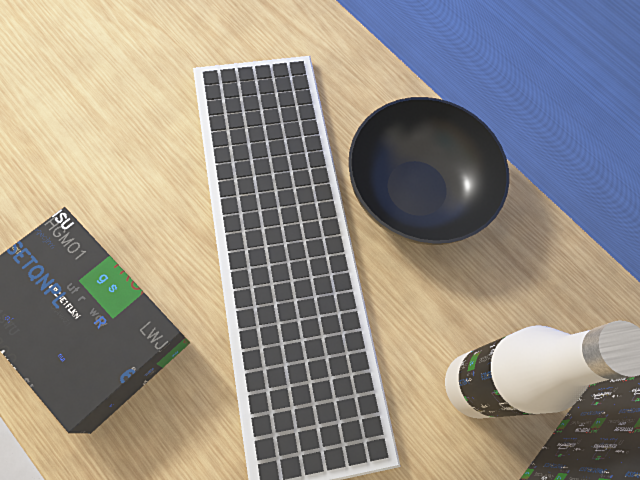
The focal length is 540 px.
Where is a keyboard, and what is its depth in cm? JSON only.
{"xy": [290, 278], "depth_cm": 51.5}
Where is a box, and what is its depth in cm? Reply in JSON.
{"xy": [79, 324], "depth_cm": 44.4}
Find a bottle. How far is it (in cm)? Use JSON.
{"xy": [540, 369], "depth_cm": 34.8}
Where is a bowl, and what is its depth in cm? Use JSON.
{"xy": [428, 170], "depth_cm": 57.8}
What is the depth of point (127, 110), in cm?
57.8
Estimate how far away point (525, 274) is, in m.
0.55
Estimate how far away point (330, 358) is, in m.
0.49
